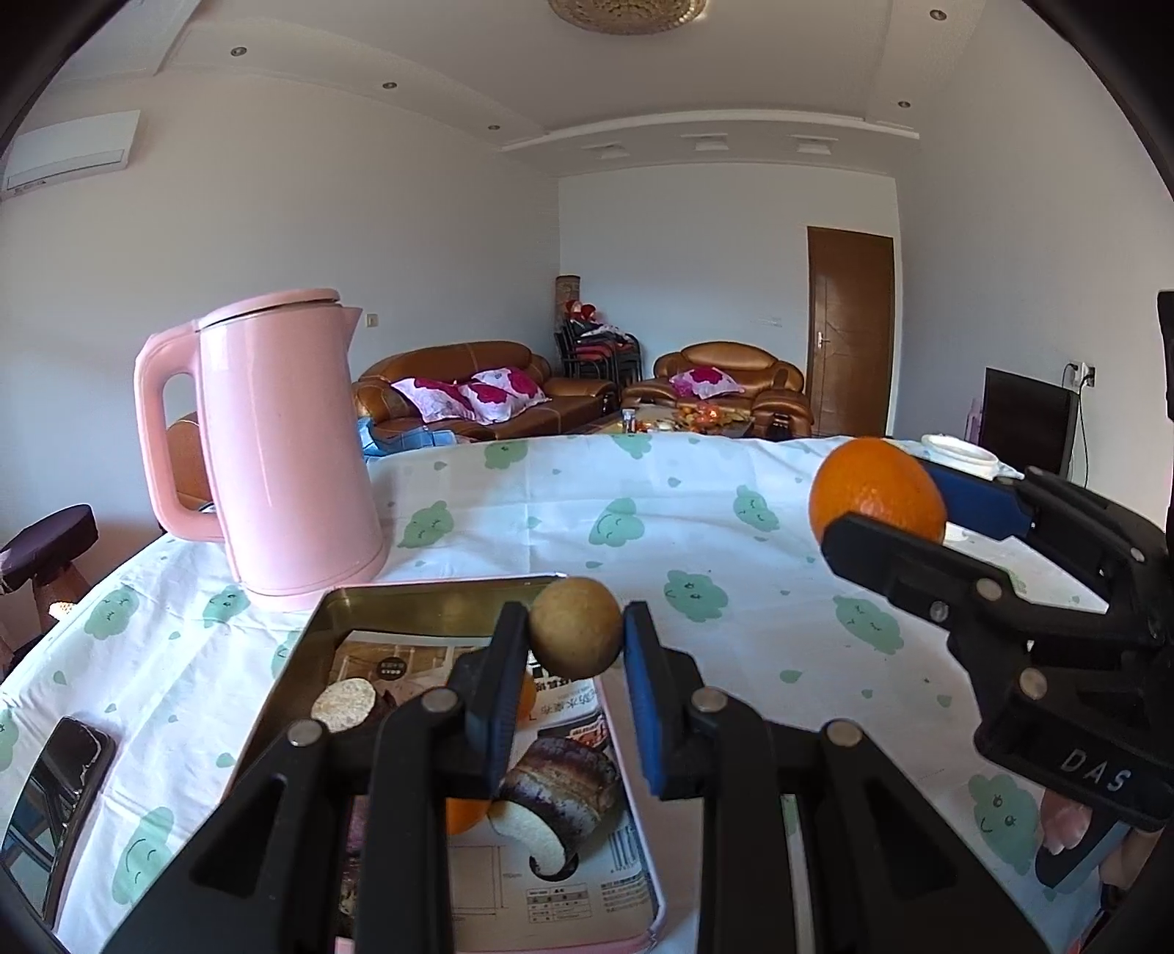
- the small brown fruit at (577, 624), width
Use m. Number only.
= 0.023
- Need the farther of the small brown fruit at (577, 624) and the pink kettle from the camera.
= pink kettle
